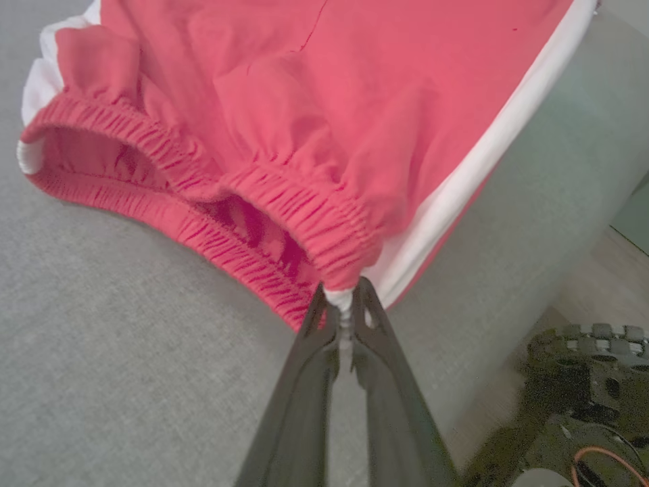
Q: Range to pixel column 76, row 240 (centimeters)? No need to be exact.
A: 16 cm.
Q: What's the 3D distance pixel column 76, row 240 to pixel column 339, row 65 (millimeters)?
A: 178 mm.
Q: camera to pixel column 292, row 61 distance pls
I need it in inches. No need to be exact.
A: 8 in.
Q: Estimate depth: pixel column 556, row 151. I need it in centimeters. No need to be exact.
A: 27 cm.
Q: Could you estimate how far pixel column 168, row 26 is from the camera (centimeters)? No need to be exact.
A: 22 cm.
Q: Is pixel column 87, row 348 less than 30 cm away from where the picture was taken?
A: Yes.
